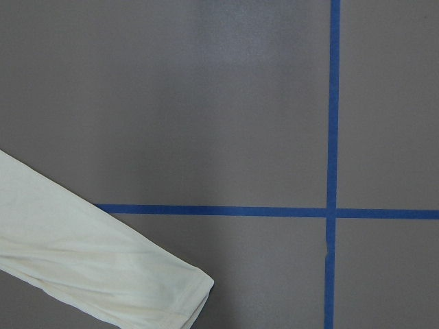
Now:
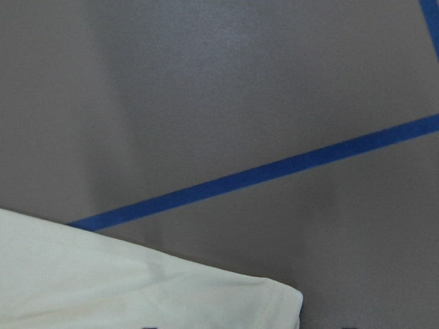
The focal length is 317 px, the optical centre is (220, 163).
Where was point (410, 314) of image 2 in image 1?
[267, 308]
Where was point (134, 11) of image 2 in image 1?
[169, 95]
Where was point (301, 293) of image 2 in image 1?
[213, 281]
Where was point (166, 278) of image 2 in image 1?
[143, 252]
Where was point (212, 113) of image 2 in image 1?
[196, 169]
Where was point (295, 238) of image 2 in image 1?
[220, 251]
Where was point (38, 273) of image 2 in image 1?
[68, 227]
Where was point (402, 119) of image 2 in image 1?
[296, 206]
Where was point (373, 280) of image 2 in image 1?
[254, 285]
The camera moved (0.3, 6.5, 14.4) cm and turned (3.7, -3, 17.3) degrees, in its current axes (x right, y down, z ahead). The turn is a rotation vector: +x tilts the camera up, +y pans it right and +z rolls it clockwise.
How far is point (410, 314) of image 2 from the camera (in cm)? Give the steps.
In image 1: (267, 308)
Lens distortion: small
Without the rotation = (267, 308) rotated by (-3.7, 3, -17.3) degrees = (332, 311)
Disparity in x = 332 − 410 = -78 px
Pixels from centre = 332 − 220 = 112 px
Depth = (focal length × move right − pixels from centre × move ahead) ÷ disparity = (317 × 0.3 − 112 × 14.4) ÷ (-78) = (95.1 − 1612.8) ÷ (-78) = -1517.7 ÷ (-78) = 19.5 cm
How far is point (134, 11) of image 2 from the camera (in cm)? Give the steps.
In image 1: (169, 95)
Lens distortion: small
Without the rotation = (169, 95) rotated by (-3.7, 3, -17.3) degrees = (172, 132)
Disparity in y = 132 − 11 = 121 px
Pixels from centre = 132 − 163 = -31 px
Depth = (focal length × move down − pixels from centre × move ahead) ÷ disparity = (317 × 6.5 − (-31) × 14.4) ÷ 121 = (2060.5 − (-446.4)) ÷ 121 = 2506.9 ÷ 121 = 20.7 cm
